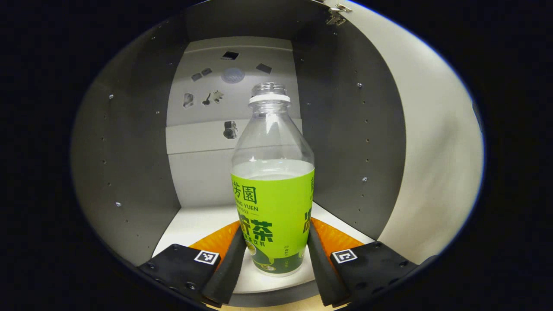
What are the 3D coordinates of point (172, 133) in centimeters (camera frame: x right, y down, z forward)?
(-26.4, -6.9, 27.8)

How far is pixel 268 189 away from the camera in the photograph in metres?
0.08

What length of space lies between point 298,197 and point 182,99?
1.268 feet

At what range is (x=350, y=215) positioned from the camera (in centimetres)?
21.2

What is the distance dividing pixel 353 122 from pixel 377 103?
60mm

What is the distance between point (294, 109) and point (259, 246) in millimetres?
379

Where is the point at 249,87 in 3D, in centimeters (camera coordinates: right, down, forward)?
(-7.2, -22.1, 33.3)

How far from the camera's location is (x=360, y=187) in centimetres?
19.1

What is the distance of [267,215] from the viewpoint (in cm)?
8.3

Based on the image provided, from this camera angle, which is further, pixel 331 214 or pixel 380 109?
pixel 331 214

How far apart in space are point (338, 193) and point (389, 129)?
6.88 inches

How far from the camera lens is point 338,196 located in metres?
0.25

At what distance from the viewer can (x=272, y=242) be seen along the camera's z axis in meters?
0.09

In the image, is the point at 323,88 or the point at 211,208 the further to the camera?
the point at 211,208

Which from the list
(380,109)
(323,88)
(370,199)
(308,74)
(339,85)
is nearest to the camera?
(380,109)

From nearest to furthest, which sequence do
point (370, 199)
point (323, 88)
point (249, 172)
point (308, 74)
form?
1. point (249, 172)
2. point (370, 199)
3. point (323, 88)
4. point (308, 74)

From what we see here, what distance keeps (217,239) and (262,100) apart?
13.4cm

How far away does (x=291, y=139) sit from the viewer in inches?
3.69

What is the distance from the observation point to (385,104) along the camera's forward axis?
12.6cm

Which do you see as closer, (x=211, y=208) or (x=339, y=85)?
(x=339, y=85)

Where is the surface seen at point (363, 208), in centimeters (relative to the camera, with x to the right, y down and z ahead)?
(14.8, 9.7, 18.1)

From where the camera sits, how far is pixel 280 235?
86mm

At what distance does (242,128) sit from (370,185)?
1.025ft
